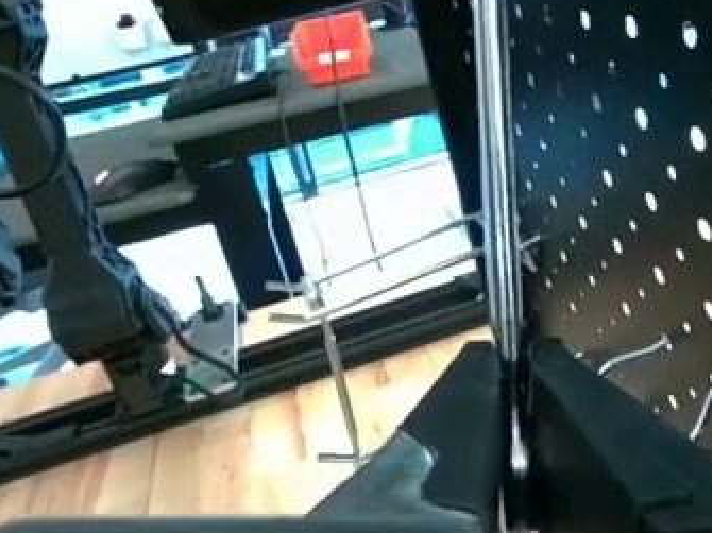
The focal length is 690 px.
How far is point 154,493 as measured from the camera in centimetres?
59.5

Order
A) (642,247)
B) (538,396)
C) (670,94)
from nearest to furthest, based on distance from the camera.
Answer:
(538,396) → (670,94) → (642,247)

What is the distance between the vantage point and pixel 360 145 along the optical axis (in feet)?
3.162

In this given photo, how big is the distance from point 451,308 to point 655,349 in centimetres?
48.6

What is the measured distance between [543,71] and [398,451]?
0.643 ft

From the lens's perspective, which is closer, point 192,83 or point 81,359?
point 81,359

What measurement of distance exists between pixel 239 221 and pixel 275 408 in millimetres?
400

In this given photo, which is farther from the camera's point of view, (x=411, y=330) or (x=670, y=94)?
(x=411, y=330)

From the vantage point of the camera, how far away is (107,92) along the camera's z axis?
8.654 feet

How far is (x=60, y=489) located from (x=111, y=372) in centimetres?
10.5

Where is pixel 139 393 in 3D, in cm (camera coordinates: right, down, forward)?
(-19.5, 11.6, 66.6)

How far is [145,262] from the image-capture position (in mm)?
976

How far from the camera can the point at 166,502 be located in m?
0.582

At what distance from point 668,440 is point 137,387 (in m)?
0.644

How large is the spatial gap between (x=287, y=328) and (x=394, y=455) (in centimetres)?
70.7

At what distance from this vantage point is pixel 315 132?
93.1 cm

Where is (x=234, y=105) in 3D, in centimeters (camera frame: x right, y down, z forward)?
(-16.1, -22.1, 96.7)

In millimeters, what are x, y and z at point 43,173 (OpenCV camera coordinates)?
(-238, -73, 566)

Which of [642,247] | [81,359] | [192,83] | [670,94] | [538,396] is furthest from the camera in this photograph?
[192,83]

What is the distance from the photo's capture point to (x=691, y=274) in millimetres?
182

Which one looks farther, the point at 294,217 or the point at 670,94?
the point at 294,217

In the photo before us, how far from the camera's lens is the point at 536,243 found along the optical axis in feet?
0.987

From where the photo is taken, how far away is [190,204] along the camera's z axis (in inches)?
38.16
